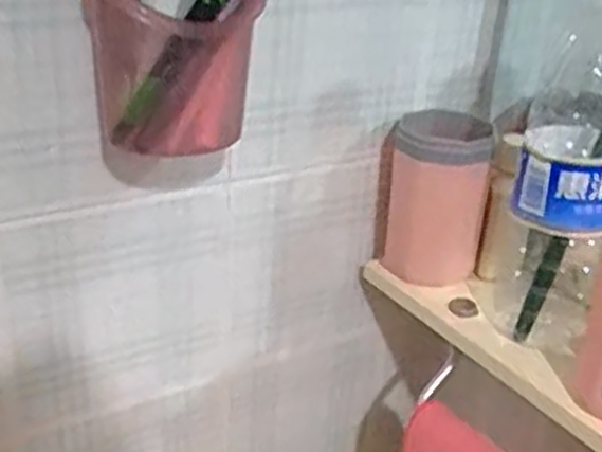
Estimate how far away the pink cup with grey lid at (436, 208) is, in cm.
56.8
